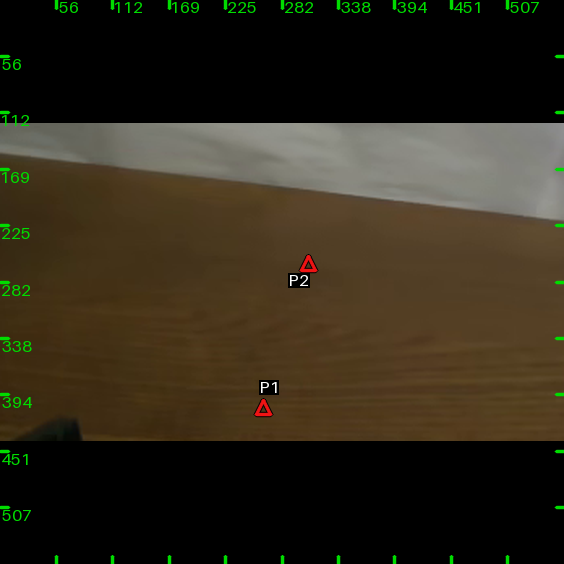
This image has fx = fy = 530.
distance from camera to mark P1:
34 cm
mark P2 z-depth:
50 cm
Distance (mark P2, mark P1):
19 cm
